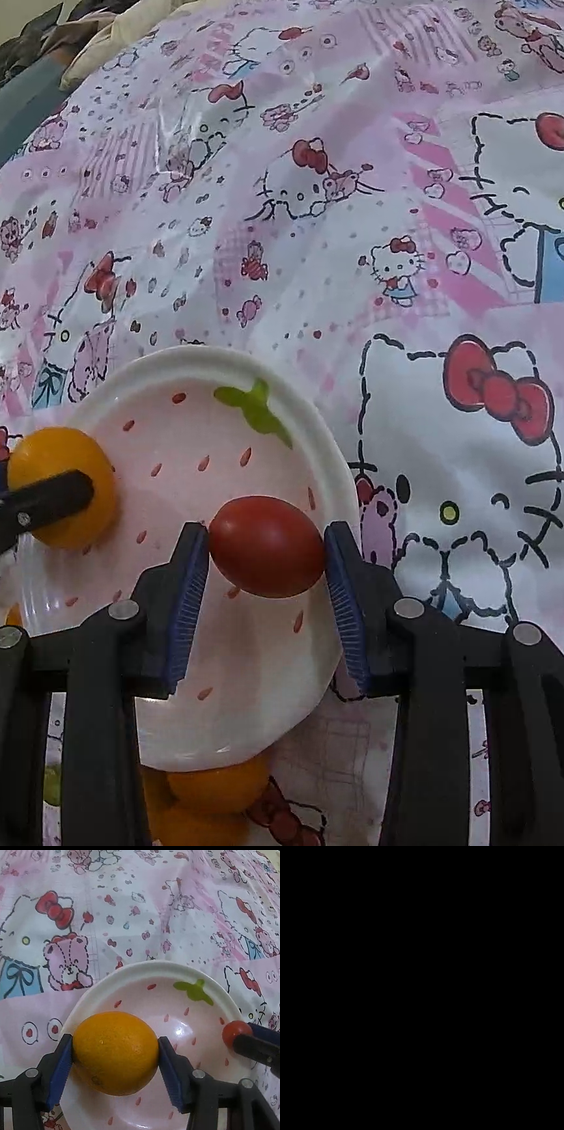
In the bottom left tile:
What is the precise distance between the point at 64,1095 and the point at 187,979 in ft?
0.51

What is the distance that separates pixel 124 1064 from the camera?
0.09 meters

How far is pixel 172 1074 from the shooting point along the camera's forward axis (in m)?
0.08

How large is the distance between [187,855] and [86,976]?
0.28 m

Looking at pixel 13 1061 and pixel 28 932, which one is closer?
pixel 13 1061

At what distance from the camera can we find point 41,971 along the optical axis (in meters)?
0.14

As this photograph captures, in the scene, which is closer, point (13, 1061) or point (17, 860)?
point (13, 1061)

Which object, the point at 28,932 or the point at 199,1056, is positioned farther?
the point at 199,1056

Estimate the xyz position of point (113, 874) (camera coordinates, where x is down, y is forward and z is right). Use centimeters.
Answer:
(-15.0, 19.1, -2.9)

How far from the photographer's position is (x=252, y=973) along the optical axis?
21.8 centimetres

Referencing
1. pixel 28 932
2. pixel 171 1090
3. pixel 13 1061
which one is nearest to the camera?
pixel 171 1090

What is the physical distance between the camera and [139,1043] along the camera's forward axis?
0.10m

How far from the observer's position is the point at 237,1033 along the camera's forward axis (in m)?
0.14

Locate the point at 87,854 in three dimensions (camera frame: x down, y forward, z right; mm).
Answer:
(-217, 209, -73)

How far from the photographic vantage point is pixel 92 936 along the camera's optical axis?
0.533ft

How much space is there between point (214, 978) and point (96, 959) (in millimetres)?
136

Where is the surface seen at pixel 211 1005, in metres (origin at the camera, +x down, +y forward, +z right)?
(0.016, 0.184, 0.080)

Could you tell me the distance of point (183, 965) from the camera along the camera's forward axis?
0.17 metres

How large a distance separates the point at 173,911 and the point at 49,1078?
0.22 metres

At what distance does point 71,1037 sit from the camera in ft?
0.34

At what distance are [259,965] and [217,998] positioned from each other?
0.12m

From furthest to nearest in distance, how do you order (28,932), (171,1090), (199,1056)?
(199,1056)
(28,932)
(171,1090)

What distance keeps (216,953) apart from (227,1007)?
70 millimetres
